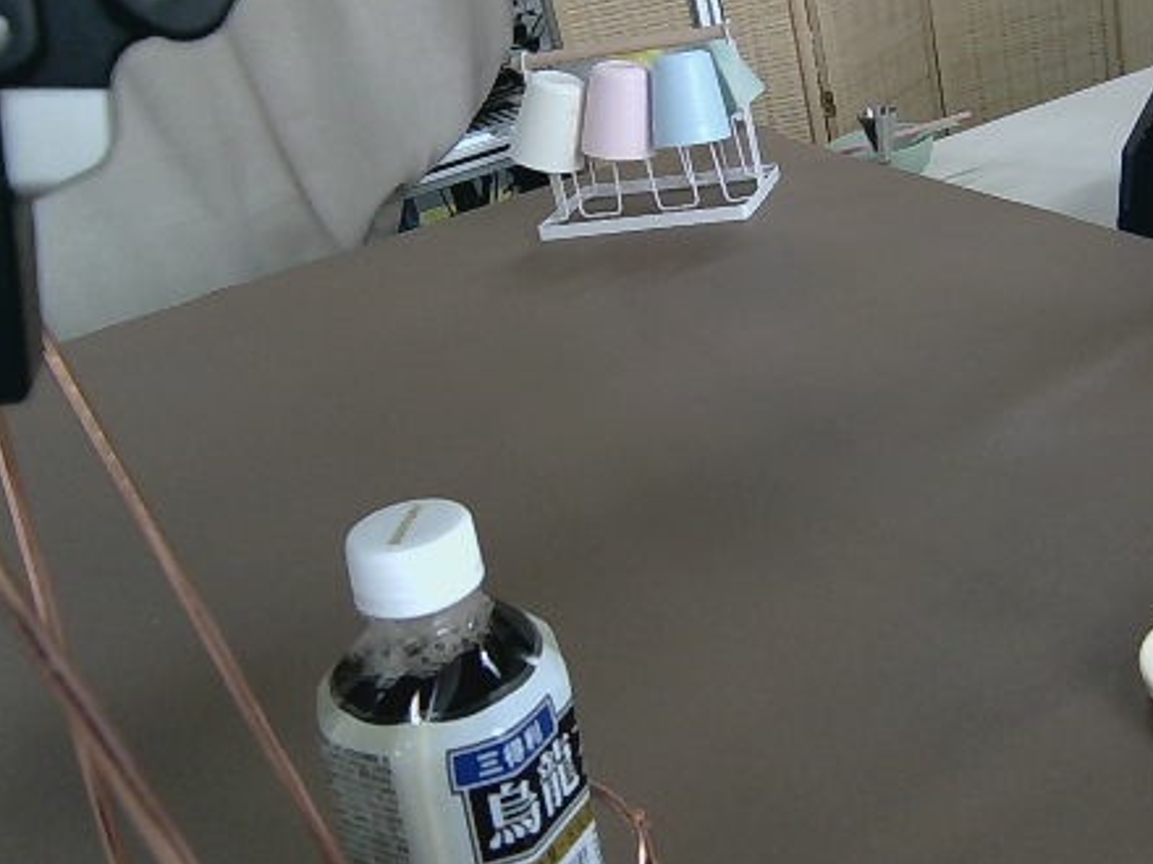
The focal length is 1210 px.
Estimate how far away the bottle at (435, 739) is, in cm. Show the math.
Physical size ≈ 5.9 cm
Edges: (327, 760), (571, 714)
Size in pixels = √((571 − 327)² + (760 − 714)²) = 248 px
Depth = focal length × physical size ÷ size in pixels = 1210 × 5.9 ÷ 248 = 28.8 cm
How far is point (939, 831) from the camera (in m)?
0.441
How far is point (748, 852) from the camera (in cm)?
45.1
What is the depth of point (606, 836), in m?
0.474
